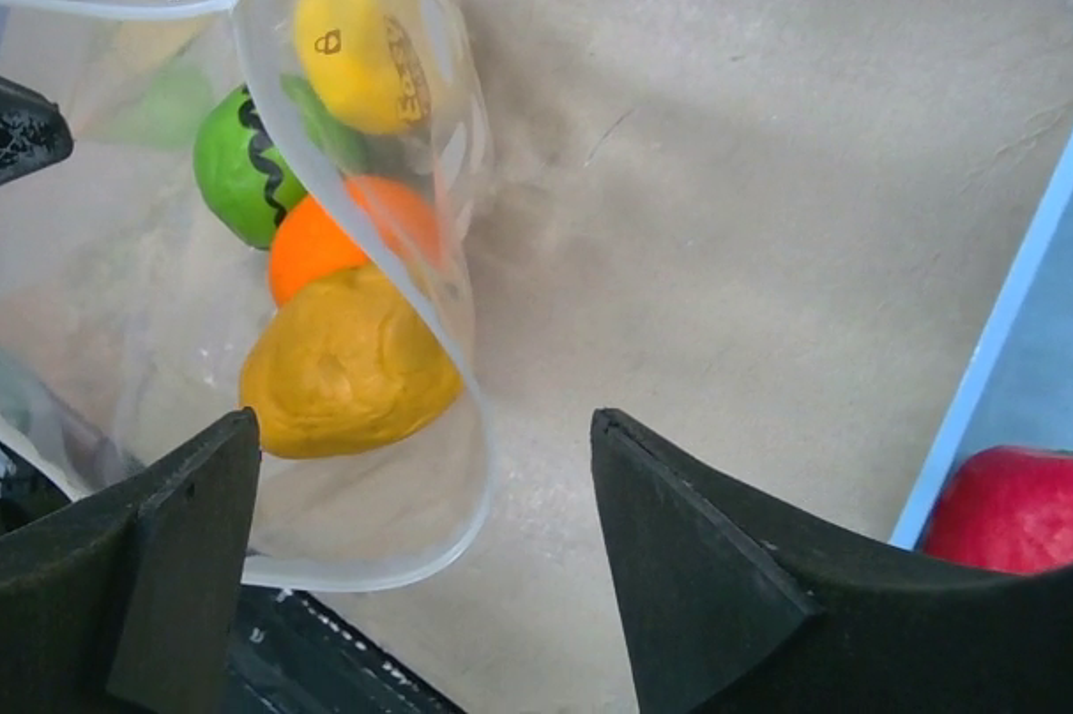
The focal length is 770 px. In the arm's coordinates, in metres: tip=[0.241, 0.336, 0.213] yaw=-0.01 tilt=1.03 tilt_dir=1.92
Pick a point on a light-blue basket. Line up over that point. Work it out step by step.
Light-blue basket: at (1063, 387)
Going straight down, the gripper lands at: (672, 411)
Error right in the image ≈ 0.128 m
Error up in the image ≈ 0.008 m
Image right, in the arm's axes = (cos(yaw), sin(yaw)) = (cos(-0.01), sin(-0.01)) = (1.000, -0.010)
Image up, in the arm's axes = (-sin(yaw), cos(yaw)) = (0.010, 1.000)
Move = error right * image right + error up * image up = 0.128 * (1.000, -0.010) + 0.008 * (0.010, 1.000) = (0.128, 0.007) m
Target = tip + move = (0.241, 0.336) + (0.128, 0.007) = (0.369, 0.343) m
Distance to move = sqrt(0.128^2 + 0.007^2) = 0.128 m
Lined up before moving (within 0.02 m)? 0.128 >= 0.02, so no
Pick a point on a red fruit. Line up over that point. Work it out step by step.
Red fruit: at (1036, 509)
Going straight down, the gripper lands at: (672, 411)
Error right in the image ≈ 0.110 m
Error up in the image ≈ -0.024 m
Image right, in the arm's axes = (cos(yaw), sin(yaw)) = (cos(-0.01), sin(-0.01)) = (1.000, -0.010)
Image up, in the arm's axes = (-sin(yaw), cos(yaw)) = (0.010, 1.000)
Move = error right * image right + error up * image up = 0.110 * (1.000, -0.010) + (-0.024) * (0.010, 1.000) = (0.110, -0.025) m
Target = tip + move = (0.241, 0.336) + (0.110, -0.025) = (0.351, 0.311) m
Distance to move = sqrt(0.110^2 + (-0.025)^2) = 0.113 m
Lined up before moving (within 0.02 m)? 0.113 >= 0.02, so no
